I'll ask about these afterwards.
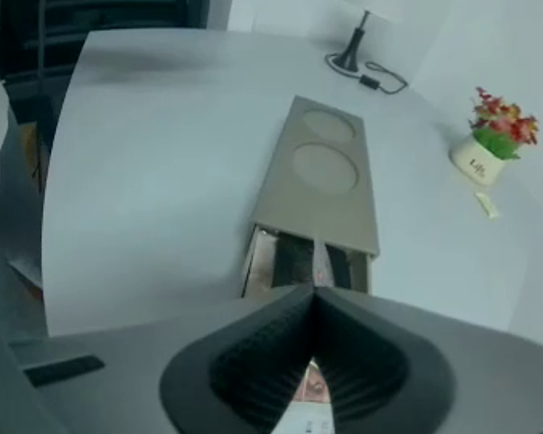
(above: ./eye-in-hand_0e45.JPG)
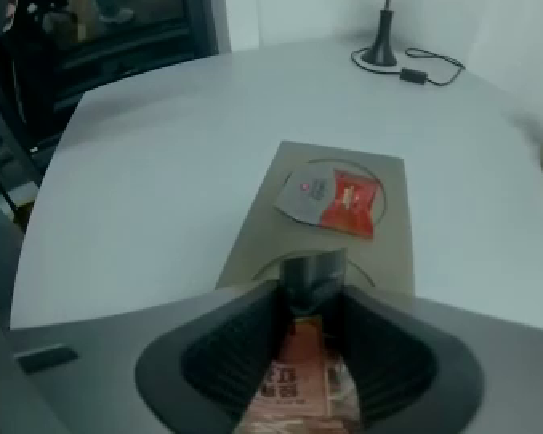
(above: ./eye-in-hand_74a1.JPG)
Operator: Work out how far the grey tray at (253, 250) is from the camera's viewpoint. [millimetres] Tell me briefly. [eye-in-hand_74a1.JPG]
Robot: Estimated at 157 mm.
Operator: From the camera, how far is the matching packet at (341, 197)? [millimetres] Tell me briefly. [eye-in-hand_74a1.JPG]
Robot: Roughly 172 mm from the viewpoint.
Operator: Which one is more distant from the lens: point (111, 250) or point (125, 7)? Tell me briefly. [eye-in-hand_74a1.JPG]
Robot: Farther: point (125, 7)
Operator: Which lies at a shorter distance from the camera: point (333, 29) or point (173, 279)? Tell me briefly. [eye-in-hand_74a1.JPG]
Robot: Point (173, 279), I think.
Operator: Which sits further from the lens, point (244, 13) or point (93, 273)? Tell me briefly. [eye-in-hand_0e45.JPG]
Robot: Looks like point (244, 13).
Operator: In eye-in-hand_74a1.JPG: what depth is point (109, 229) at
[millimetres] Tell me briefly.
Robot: Close to 267 mm.
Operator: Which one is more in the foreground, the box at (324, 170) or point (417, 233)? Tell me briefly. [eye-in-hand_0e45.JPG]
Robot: the box at (324, 170)
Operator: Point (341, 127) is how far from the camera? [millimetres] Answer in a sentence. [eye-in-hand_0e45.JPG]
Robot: Its depth is about 308 mm.
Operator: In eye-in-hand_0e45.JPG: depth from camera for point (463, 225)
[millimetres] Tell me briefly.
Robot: Somewhere near 346 mm.
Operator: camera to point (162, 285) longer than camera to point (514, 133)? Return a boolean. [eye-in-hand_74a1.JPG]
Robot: false
